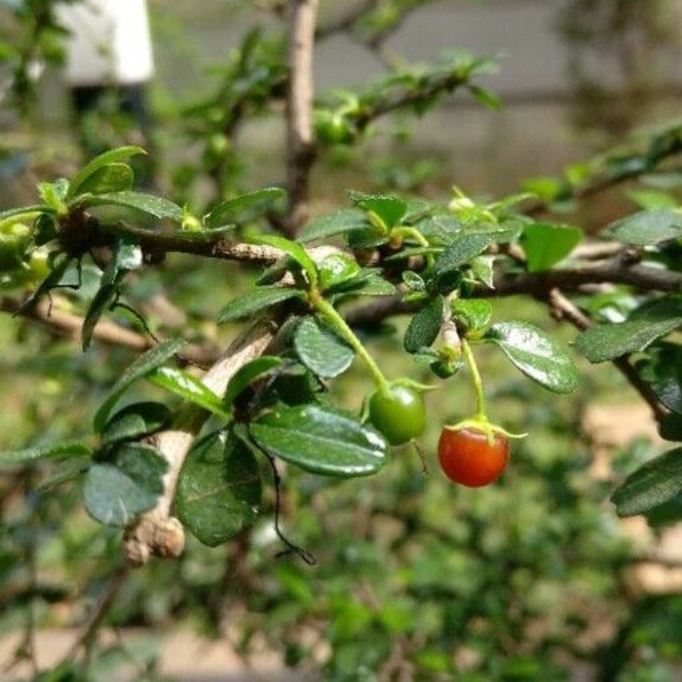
The segment joining the berry stem @ 347,335 and the unripe green fruit @ 398,413 has a length of 0.9 centimeters.
Out of the berry stem @ 347,335 and the brown stem @ 673,150, closest to the camera is the berry stem.
The unripe green fruit @ 398,413 has a depth from the camera of 13.7 centimeters.
In the depth comparison of the surface at 255,546 and the surface at 292,382, the closer one is the surface at 292,382.
